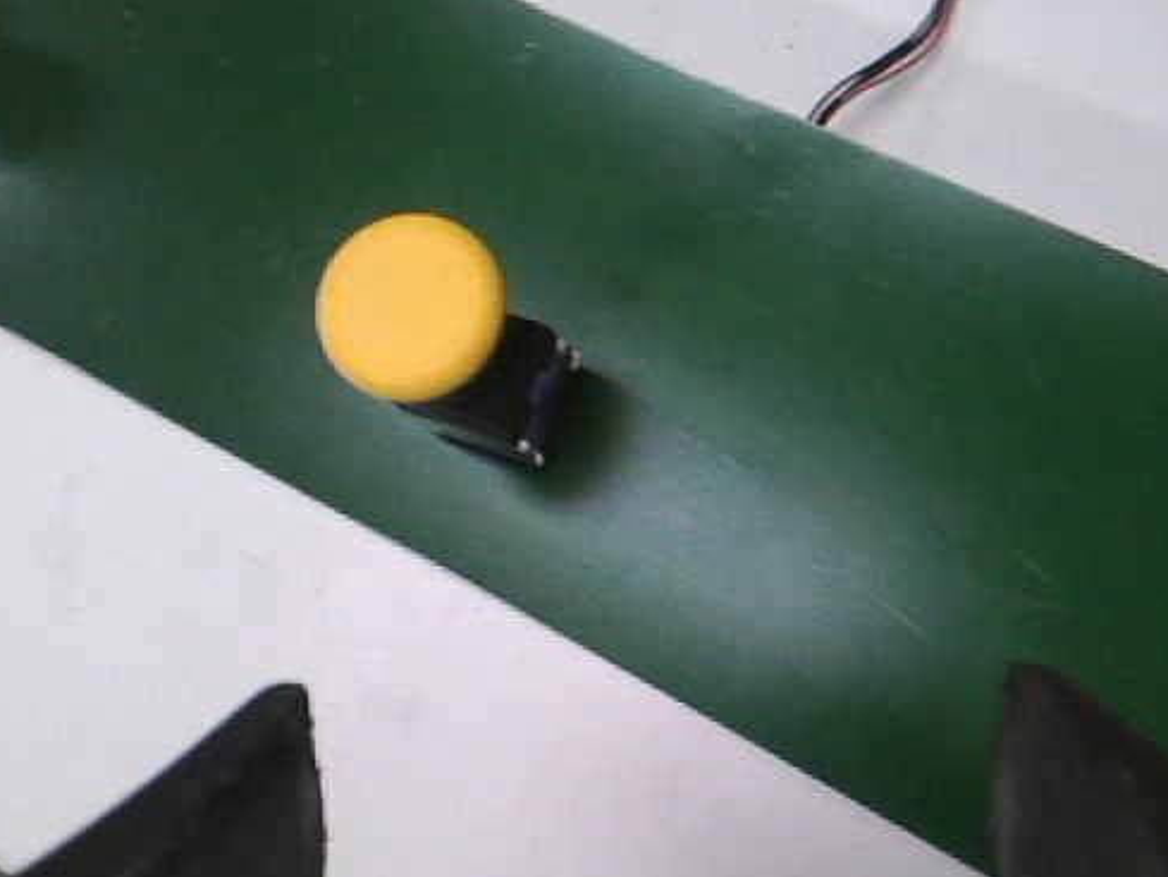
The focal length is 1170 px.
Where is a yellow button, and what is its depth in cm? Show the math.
Location: (412, 287)
Edge pixels: (343, 374), (478, 239)
Size in pixels = √((478 - 343)² + (374 - 239)²) = 191 px
Actual size ≈ 3.6 cm
Distance from the camera = focal length · actual size / size in pixels = 1170 · 3.6 / 191 = 22.1 cm
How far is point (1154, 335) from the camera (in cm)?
28.4
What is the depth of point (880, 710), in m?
0.276
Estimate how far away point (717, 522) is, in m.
0.290
